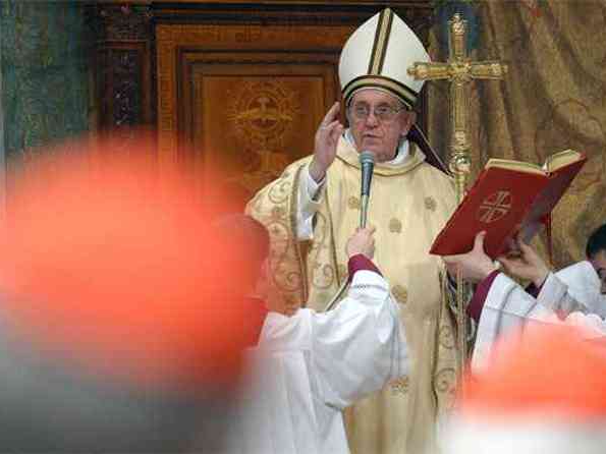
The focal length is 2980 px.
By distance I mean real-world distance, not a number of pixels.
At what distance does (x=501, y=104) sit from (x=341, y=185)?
5266 mm

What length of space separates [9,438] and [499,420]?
3.66 ft

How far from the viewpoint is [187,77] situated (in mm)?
16295

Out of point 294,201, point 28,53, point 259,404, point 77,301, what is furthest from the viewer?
point 28,53

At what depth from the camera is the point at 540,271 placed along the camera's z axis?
10245 millimetres

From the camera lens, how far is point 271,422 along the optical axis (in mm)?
8953

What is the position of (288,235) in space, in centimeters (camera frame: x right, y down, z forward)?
(-5, 3, 1091)

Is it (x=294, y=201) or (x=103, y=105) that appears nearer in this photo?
(x=294, y=201)

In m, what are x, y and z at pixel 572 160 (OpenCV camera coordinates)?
(0.91, -0.23, 10.07)

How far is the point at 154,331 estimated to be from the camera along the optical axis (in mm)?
5027

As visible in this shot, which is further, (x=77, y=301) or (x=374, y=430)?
(x=374, y=430)

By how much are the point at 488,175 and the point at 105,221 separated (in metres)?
4.78

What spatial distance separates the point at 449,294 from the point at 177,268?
6119 mm

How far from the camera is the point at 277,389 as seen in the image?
9.00 m

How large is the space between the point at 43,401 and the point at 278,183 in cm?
637

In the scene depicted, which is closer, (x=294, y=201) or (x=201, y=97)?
(x=294, y=201)

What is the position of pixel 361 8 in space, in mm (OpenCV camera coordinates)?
(322, -1211, 16517)

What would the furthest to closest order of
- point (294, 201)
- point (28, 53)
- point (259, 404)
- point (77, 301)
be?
point (28, 53), point (294, 201), point (259, 404), point (77, 301)

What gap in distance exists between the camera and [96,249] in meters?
4.84

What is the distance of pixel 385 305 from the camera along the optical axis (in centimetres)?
938

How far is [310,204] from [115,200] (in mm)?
5870

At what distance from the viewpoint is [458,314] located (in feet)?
35.2

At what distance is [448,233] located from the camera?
996cm
